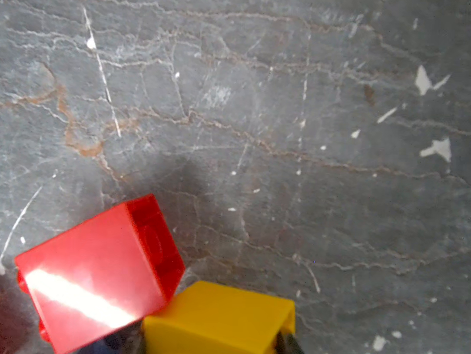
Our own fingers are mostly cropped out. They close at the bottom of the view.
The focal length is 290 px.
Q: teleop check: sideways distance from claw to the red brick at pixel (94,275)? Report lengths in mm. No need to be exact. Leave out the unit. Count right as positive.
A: -37
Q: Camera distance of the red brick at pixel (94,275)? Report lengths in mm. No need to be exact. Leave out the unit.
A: 86
